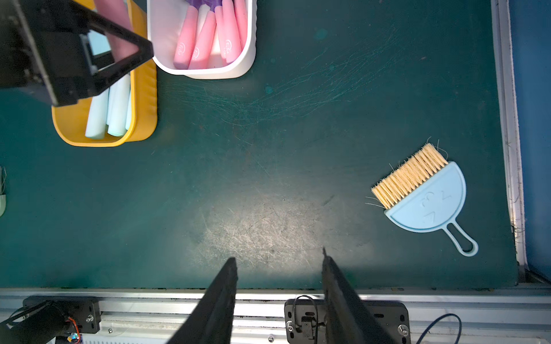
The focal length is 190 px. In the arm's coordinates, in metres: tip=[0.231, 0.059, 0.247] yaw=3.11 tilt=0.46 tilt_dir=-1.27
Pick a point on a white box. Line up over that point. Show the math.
White box: at (169, 24)
Going straight down, the gripper lands at: (299, 190)
Gap right in the picture ≈ -0.220 m
Gap up in the picture ≈ 0.260 m
Picture right, in the arm's axes = (cos(yaw), sin(yaw)) = (cos(3.11), sin(3.11)) = (-1.000, 0.032)
Picture up, in the arm's axes = (-sin(yaw), cos(yaw)) = (-0.032, -1.000)
Move = gap right × picture right + gap up × picture up = -0.220 × (-1.000, 0.032) + 0.260 × (-0.032, -1.000) = (0.212, -0.267) m
Target = tip + move = (0.231, 0.059) + (0.212, -0.267) = (0.443, -0.208) m
Distance to move = √(0.212² + (-0.267)²) = 0.341 m
Lined up already (within 0.02 m)? 0.341 ≥ 0.02, so no
